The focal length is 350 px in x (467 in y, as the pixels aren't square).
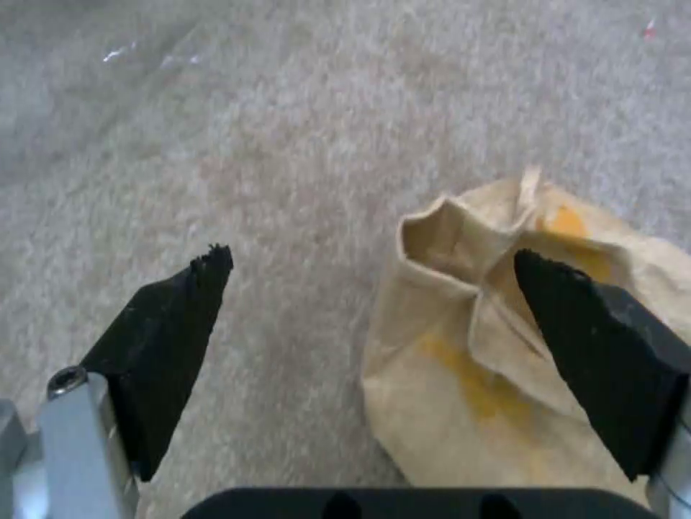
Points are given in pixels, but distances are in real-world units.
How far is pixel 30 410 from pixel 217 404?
0.078 meters

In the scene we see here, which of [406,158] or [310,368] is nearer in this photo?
[310,368]

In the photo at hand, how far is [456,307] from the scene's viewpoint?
0.121 metres

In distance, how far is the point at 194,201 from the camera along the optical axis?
199 millimetres

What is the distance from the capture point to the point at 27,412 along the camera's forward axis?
0.487 ft

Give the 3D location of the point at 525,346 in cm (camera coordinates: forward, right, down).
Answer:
(12.4, 6.3, 2.3)

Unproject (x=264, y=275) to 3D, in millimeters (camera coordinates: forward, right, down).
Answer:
(183, -43, 6)

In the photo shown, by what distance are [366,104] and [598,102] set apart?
0.163 m

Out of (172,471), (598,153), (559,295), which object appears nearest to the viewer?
(559,295)

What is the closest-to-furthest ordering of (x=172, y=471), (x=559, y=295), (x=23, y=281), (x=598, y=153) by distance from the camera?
(x=559, y=295) < (x=172, y=471) < (x=23, y=281) < (x=598, y=153)

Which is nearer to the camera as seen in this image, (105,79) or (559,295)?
(559,295)

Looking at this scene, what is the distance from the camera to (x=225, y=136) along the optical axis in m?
0.220

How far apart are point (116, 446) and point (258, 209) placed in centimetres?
14.1

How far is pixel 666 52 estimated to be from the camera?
26.8cm

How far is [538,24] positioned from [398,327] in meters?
0.256

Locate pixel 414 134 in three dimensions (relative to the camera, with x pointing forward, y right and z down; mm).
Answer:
(227, 44, -61)

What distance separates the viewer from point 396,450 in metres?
0.143

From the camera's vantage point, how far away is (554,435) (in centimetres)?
11.8

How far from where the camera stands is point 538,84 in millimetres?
250

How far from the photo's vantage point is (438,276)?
0.365 feet

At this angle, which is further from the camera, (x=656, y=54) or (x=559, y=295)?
(x=656, y=54)

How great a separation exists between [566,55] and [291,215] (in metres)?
0.230

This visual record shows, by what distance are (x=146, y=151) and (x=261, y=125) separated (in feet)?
0.231
